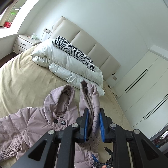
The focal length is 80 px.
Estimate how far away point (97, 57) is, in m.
1.62
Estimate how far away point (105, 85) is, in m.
1.77
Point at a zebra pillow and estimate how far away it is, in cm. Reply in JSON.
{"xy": [74, 51], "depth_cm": 71.8}
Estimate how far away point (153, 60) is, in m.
1.75
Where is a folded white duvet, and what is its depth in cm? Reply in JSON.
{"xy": [67, 64], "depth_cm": 72.0}
